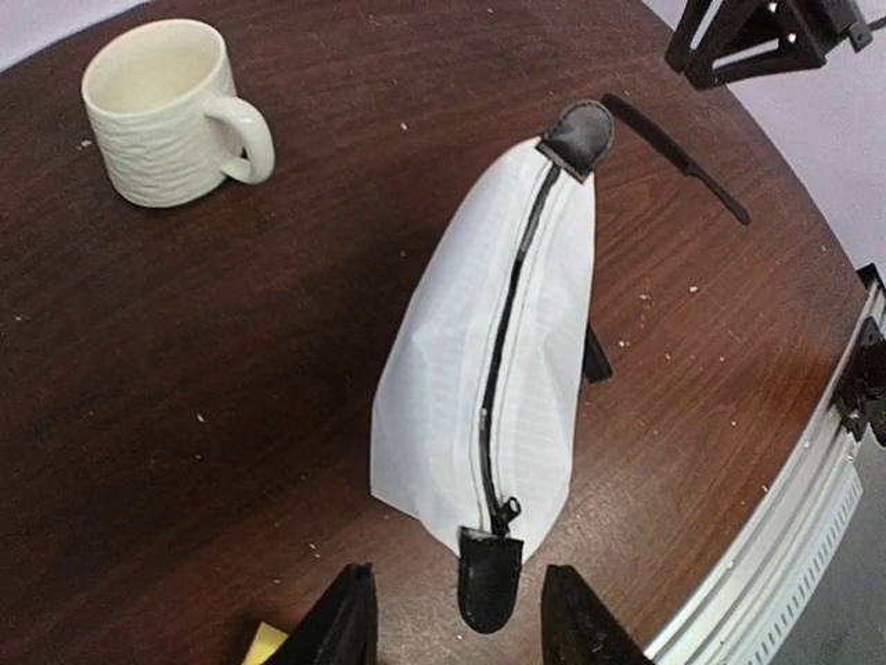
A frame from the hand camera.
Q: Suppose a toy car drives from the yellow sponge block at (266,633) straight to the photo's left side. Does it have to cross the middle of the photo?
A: no
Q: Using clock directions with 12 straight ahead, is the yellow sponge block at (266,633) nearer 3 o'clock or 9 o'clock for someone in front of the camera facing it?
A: 3 o'clock
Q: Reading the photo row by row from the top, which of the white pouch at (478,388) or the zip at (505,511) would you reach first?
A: the white pouch
